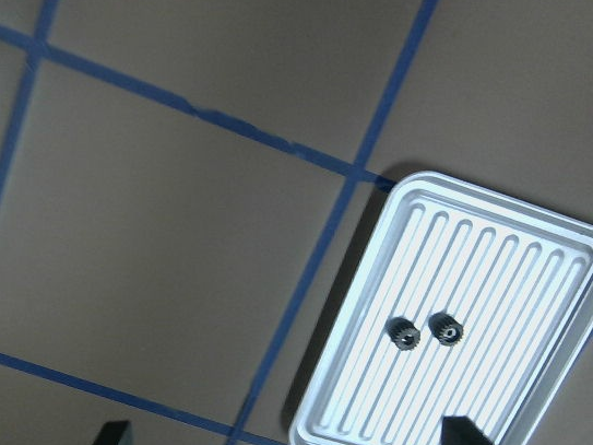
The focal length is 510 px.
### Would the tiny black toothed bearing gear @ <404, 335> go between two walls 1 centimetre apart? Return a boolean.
false

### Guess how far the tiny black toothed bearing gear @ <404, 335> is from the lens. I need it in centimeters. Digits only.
39.8

